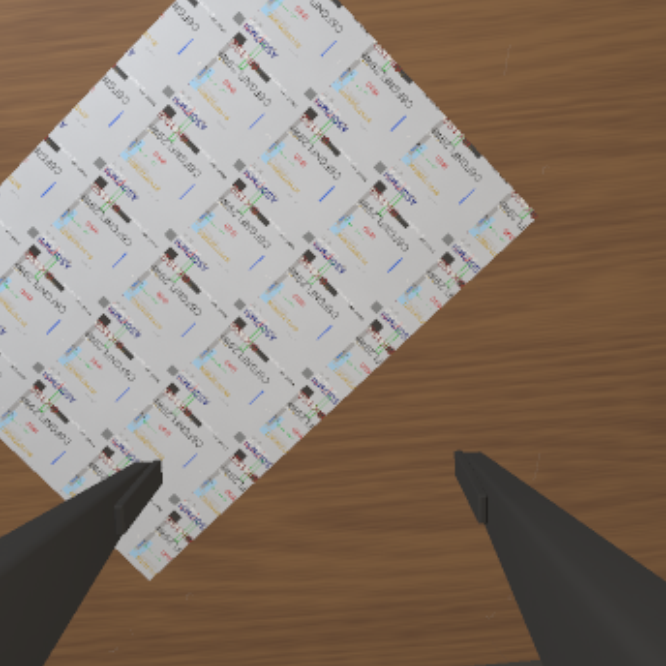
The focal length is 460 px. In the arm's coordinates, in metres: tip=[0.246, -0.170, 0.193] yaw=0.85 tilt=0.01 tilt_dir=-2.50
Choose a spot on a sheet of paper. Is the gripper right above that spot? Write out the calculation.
Sheet of paper: pixel (208, 248)
Spot straight below the gripper: (326, 365)
Offset right in the image ≈ -0.061 m
Offset up in the image ≈ 0.065 m
Image right, in the arm's axes = (cos(yaw), sin(yaw)) = (cos(0.85), sin(0.85)) = (0.660, 0.751)
Image up, in the arm's axes = (-sin(yaw), cos(yaw)) = (-0.751, 0.660)
Move = offset right × image right + offset up × image up = -0.061 × (0.660, 0.751) + 0.065 × (-0.751, 0.660) = (-0.089, -0.003) m
Target = tip + move = (0.246, -0.170) + (-0.089, -0.003) = (0.157, -0.173) m
Distance to move = √((-0.089)² + (-0.003)²) = 0.089 m
Lined up (within 0.02 m)? 0.089 ≥ 0.02, so no
